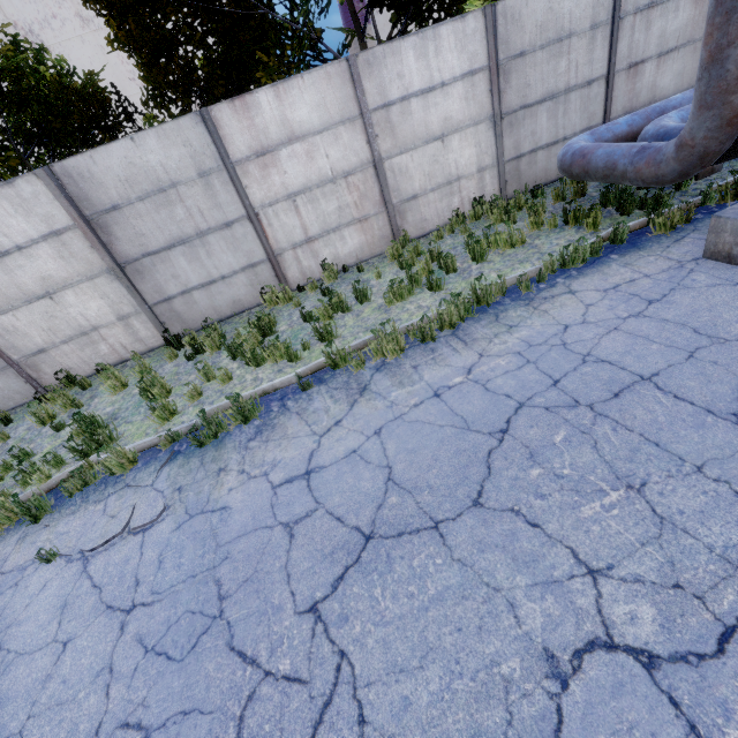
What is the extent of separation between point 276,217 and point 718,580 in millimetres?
8317

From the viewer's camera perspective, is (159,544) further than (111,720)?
Yes

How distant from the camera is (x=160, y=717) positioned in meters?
2.65

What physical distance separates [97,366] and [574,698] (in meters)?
9.25

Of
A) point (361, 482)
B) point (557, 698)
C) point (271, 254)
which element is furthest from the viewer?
point (271, 254)

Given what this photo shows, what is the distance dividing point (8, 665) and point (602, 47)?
13.7 m

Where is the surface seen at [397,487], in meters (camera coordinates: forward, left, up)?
(3.60, -0.28, -1.15)

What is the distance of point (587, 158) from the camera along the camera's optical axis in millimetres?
6250

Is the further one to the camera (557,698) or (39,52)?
(39,52)

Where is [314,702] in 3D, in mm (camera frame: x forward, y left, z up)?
(2459, 365, -2225)

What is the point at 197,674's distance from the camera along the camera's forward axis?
2.81 meters

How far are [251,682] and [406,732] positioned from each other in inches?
45.8

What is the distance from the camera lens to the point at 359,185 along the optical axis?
805cm

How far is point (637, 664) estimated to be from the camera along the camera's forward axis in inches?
84.7

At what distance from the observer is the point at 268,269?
8.34 metres

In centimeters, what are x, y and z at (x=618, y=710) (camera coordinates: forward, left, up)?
(203, -137, -188)

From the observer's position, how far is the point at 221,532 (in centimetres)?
380

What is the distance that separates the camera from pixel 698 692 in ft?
6.56

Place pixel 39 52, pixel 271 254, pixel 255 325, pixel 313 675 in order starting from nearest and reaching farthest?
pixel 313 675 < pixel 255 325 < pixel 271 254 < pixel 39 52

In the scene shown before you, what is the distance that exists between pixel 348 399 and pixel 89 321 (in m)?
6.39

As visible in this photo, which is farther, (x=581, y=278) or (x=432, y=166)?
(x=432, y=166)

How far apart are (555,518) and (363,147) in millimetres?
7709

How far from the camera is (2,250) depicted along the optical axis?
261 inches
